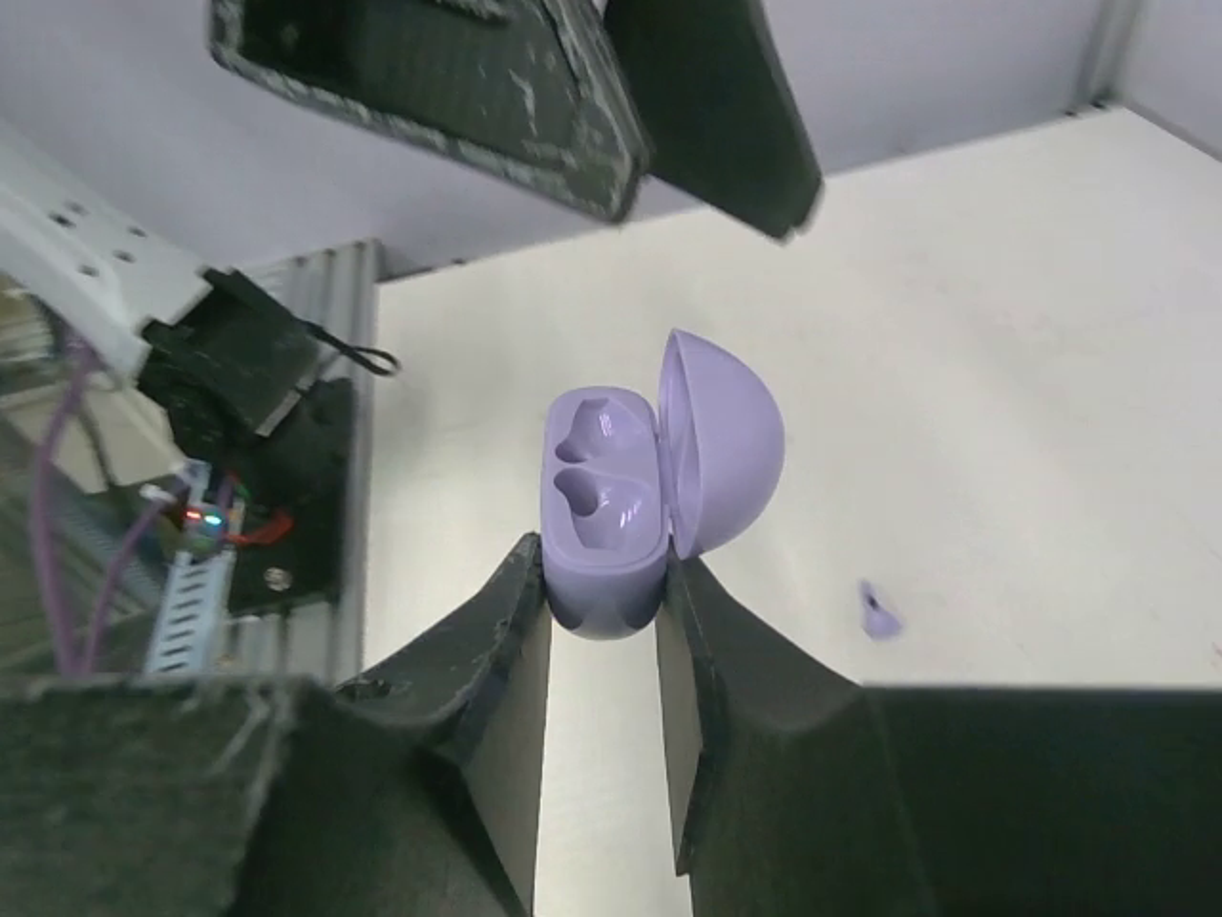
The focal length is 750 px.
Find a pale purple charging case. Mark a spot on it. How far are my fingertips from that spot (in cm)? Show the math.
Where the fingertips would meet: at (606, 551), depth: about 14.9 cm
Pale purple charging case: at (634, 478), depth: about 12.2 cm
Forward = object depth - fingertip depth = 12.2 - 14.9 = -2.7 cm
Right of the fingertips: about 0.5 cm
Down from the fingertips: about -1.5 cm
Straight-line distance = sqrt(forward^2 + right^2 + down^2) = sqrt((-2.7)^2 + 0.5^2 + (-1.5)^2) = 3.1 cm
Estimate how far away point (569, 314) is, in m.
0.584
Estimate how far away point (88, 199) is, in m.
0.378
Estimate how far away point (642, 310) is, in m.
0.574
